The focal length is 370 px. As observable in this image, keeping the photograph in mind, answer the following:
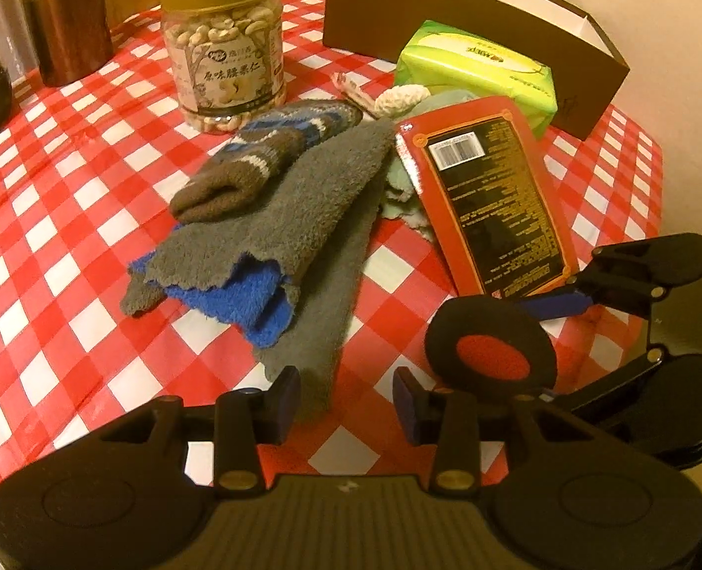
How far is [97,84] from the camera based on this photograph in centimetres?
31.4

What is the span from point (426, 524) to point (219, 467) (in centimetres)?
3.9

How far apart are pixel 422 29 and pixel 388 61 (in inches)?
4.33

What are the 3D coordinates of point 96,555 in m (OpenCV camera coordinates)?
(-0.037, 0.039, 0.033)

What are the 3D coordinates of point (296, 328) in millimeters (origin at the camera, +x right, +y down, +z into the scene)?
(-30, 24, 201)

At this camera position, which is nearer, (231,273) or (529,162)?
(231,273)

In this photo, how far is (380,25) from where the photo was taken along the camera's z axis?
334mm

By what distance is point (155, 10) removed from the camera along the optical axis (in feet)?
1.375

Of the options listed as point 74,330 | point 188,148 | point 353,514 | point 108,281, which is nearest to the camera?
point 353,514

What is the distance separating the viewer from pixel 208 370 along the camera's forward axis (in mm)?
191

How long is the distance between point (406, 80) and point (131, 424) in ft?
0.958

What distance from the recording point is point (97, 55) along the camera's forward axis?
1.052 ft

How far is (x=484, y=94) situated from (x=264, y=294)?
22.3 cm

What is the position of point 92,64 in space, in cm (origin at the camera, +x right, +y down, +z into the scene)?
(-32.9, -28.3, 32.2)

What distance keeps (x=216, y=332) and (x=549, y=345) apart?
0.670 ft

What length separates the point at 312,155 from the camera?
0.189 m

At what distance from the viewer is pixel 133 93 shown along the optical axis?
0.306 m

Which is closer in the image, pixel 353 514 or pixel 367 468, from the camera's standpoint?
pixel 353 514

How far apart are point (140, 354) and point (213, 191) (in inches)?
4.06

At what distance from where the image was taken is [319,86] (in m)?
0.332

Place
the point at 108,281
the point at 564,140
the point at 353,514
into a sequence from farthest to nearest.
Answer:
the point at 564,140 > the point at 108,281 > the point at 353,514

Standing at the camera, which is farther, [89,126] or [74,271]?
[89,126]

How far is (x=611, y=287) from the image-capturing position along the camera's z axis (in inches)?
6.49
